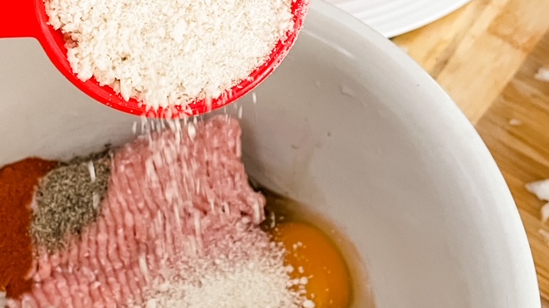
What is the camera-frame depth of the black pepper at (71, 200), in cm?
32.5
